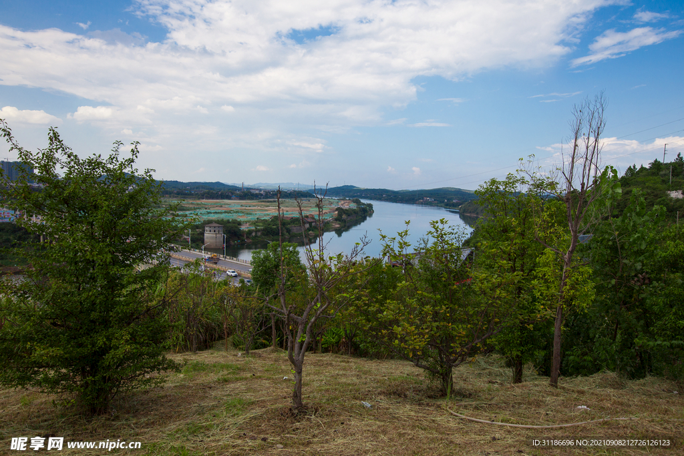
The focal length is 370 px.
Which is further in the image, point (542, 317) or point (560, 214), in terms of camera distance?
point (560, 214)

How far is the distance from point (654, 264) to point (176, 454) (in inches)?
357

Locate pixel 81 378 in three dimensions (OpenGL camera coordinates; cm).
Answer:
(-339, -196, -484)

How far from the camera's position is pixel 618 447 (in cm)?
411

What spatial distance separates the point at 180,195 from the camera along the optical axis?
252 feet

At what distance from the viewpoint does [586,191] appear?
20.7 ft

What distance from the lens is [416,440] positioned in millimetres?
4309

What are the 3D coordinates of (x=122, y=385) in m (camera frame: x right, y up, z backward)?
(-2.95, -2.12, -5.00)

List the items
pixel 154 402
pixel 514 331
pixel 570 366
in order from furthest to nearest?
pixel 570 366
pixel 514 331
pixel 154 402

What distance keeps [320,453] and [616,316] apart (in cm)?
747

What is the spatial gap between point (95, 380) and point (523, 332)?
719 cm

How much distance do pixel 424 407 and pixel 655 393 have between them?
448 cm

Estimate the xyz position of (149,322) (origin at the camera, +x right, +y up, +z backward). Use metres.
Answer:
(-2.65, -1.30, -5.12)

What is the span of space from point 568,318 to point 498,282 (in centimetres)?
491

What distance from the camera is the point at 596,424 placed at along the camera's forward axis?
4.73m

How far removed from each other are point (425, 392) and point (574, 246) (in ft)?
11.7

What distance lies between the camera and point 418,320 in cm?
565

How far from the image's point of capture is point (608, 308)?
8.19 metres

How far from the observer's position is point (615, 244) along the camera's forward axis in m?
8.21

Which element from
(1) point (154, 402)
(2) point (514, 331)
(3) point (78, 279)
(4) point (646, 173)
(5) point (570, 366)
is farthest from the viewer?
(4) point (646, 173)

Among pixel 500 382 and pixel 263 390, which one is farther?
pixel 500 382

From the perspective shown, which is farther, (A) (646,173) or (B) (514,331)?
(A) (646,173)

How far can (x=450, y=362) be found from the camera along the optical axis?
589 cm
